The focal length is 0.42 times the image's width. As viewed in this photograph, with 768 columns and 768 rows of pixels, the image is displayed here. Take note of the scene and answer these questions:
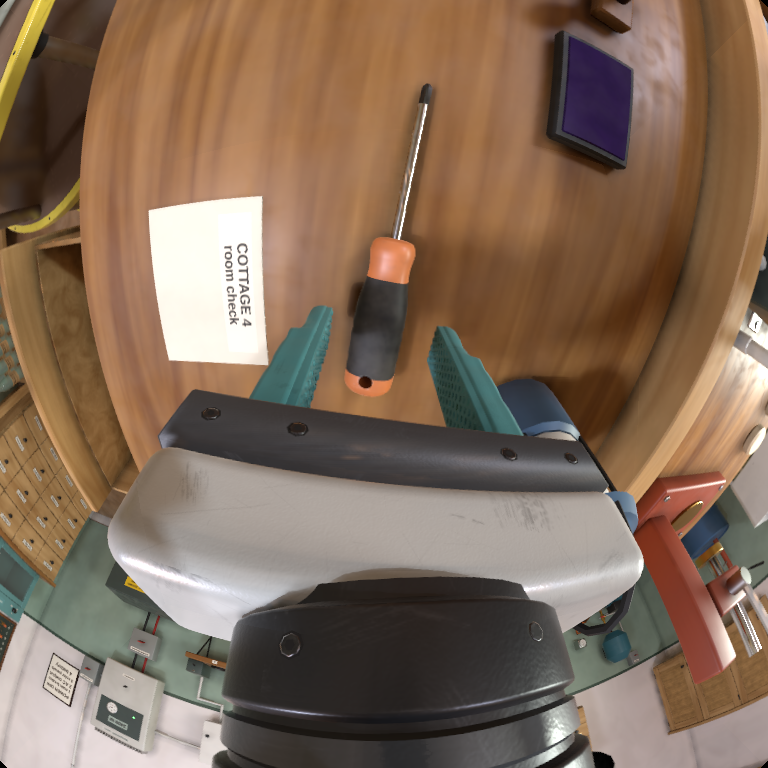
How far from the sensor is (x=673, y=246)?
17.7cm

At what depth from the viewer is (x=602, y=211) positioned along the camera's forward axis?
171 millimetres

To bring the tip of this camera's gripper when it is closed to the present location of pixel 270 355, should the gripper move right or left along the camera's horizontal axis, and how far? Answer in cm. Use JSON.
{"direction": "left", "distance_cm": 8.2}

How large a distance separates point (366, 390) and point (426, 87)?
193 mm

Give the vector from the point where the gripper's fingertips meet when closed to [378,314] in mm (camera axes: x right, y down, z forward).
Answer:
(-2, -12, 0)

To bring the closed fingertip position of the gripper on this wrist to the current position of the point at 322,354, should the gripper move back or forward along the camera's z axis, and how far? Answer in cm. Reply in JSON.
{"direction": "back", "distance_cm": 3.1}

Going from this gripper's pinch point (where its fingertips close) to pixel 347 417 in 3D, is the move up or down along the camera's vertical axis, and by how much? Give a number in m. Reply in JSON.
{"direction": "down", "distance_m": 0.036}

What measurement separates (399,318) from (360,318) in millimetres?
23

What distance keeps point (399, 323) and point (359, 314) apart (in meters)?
0.024

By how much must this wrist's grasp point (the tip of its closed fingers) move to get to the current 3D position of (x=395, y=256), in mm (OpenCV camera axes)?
(8, -42, -14)

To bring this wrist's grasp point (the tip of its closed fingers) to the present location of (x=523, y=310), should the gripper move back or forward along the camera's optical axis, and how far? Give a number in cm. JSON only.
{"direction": "forward", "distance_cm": 2.9}

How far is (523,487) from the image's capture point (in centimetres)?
6.6

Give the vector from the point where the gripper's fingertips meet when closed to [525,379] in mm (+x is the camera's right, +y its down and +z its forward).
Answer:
(112, 24, 53)

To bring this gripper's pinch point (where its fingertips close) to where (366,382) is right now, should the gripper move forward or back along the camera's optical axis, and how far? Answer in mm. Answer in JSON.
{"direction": "forward", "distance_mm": 30}

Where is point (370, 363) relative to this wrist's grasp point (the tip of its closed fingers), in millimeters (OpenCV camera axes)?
(-7, 15, 14)

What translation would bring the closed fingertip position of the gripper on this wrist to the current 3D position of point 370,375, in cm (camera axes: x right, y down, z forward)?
(-0.7, 2.3, 1.7)

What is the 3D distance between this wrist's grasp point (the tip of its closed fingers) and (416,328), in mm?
44

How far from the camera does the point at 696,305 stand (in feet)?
0.576

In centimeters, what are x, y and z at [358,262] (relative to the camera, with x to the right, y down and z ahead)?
(-1.6, -7.7, 19.4)

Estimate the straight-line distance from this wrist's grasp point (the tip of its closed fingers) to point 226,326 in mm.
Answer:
116
